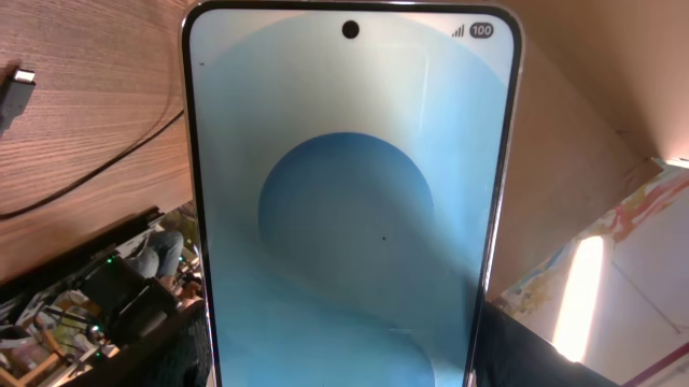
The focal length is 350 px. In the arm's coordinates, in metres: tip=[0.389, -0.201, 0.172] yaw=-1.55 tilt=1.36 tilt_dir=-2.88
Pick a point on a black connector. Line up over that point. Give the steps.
Black connector: pixel (17, 85)
Going straight down, the gripper lands at: (341, 317)
Offset right in the picture ~ -0.065 m
Offset up in the picture ~ -0.110 m, after correcting for the viewing angle (in raw pixels, the point is above the landing spot)
Picture right, in the arm's axes = (cos(yaw), sin(yaw)) = (cos(-1.55), sin(-1.55)) = (0.021, -1.000)
Picture up, in the arm's axes = (-sin(yaw), cos(yaw)) = (1.000, 0.021)
Move = offset right * picture right + offset up * picture up = -0.065 * (0.021, -1.000) + (-0.110) * (1.000, 0.021) = (-0.111, 0.063) m
New position = tip + move = (0.389, -0.201) + (-0.111, 0.063) = (0.278, -0.138) m
Distance to move = sqrt((-0.111)**2 + 0.063**2) = 0.128 m
Lined up before the move (within 0.02 m)? 0.128 >= 0.02, so no
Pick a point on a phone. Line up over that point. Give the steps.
Phone: pixel (350, 95)
Going straight down, the gripper lands at: (341, 317)
Offset right in the picture ~ 0.043 m
Offset up in the picture ~ 0.013 m
Picture right, in the arm's axes = (cos(yaw), sin(yaw)) = (cos(-1.55), sin(-1.55)) = (0.021, -1.000)
Picture up, in the arm's axes = (-sin(yaw), cos(yaw)) = (1.000, 0.021)
Move = offset right * picture right + offset up * picture up = 0.043 * (0.021, -1.000) + 0.013 * (1.000, 0.021) = (0.014, -0.043) m
New position = tip + move = (0.389, -0.201) + (0.014, -0.043) = (0.403, -0.244) m
Distance to move = sqrt(0.014**2 + (-0.043)**2) = 0.045 m
Lined up before the move (within 0.02 m)? 0.045 >= 0.02, so no
